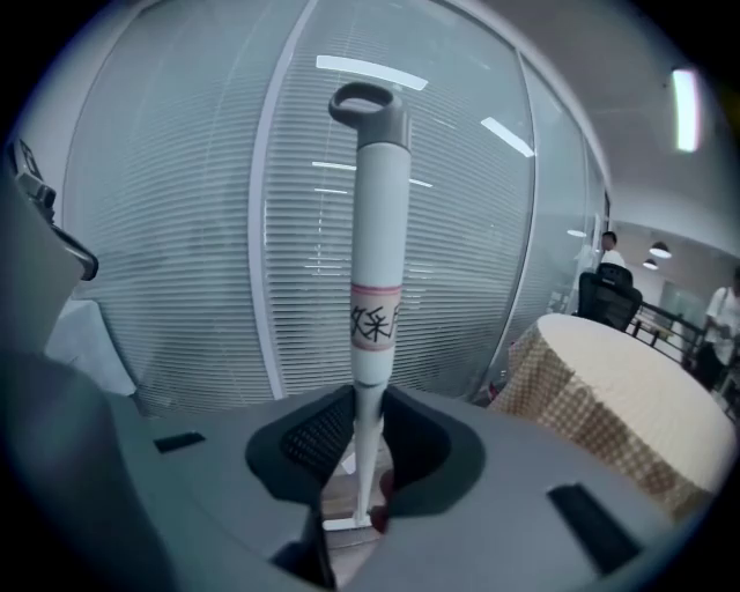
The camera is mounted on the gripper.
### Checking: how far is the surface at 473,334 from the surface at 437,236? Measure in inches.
20.5in

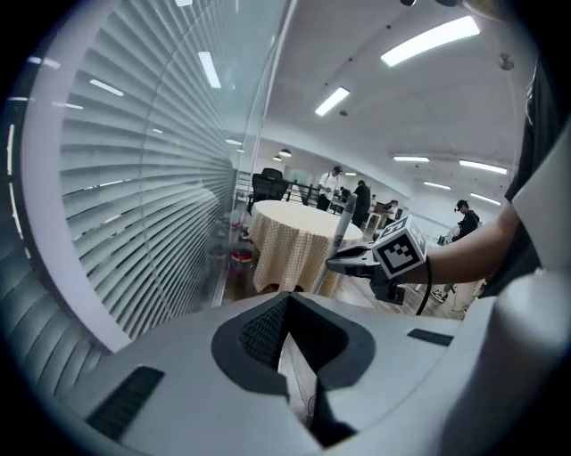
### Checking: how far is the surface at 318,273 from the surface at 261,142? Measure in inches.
181.0in

